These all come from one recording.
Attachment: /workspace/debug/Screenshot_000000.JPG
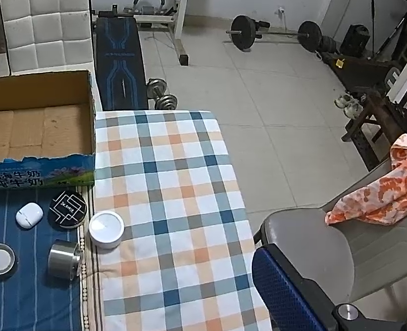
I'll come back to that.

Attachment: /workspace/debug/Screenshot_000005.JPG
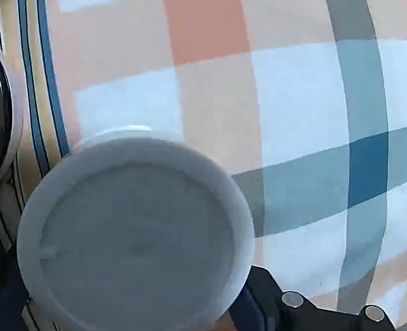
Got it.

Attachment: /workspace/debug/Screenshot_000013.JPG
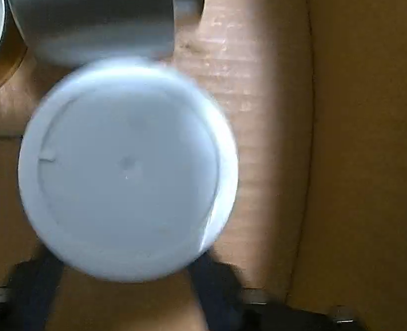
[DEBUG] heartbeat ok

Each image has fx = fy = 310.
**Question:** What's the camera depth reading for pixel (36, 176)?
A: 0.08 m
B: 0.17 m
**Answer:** A

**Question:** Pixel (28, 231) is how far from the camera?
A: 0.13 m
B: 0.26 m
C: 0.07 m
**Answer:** A

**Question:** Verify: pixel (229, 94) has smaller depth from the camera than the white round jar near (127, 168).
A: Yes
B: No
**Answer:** B

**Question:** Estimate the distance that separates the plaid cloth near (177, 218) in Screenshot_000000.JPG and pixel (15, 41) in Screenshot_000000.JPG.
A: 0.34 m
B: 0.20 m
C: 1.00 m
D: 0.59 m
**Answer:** C

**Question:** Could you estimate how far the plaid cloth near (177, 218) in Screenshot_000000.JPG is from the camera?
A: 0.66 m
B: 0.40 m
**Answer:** A

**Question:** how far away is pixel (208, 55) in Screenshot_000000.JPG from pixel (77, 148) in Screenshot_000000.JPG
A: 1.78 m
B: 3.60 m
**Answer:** A

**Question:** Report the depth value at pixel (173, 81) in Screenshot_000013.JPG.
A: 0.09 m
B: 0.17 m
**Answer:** A

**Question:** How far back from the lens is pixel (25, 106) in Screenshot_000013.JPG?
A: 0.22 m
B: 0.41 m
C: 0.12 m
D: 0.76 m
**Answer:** C

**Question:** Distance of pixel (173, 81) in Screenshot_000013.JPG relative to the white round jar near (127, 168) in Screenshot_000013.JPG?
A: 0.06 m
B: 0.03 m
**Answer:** B

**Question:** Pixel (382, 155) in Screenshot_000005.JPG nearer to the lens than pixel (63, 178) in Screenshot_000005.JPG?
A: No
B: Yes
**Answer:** A

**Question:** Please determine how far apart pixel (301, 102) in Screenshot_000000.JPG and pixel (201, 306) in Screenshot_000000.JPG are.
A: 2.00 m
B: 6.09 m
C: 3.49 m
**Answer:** A

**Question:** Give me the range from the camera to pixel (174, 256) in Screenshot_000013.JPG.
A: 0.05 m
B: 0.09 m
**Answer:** B

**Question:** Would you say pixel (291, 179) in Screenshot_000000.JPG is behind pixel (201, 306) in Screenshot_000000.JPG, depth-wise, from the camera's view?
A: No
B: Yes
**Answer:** B

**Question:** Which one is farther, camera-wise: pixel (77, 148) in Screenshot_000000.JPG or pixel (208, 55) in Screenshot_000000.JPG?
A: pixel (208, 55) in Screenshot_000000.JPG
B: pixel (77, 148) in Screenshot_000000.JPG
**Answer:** A

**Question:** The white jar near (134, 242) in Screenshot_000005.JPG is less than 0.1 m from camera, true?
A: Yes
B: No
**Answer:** A

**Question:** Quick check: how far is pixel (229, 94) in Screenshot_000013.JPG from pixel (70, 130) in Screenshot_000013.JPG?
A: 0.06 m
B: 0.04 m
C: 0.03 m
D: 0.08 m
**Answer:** D

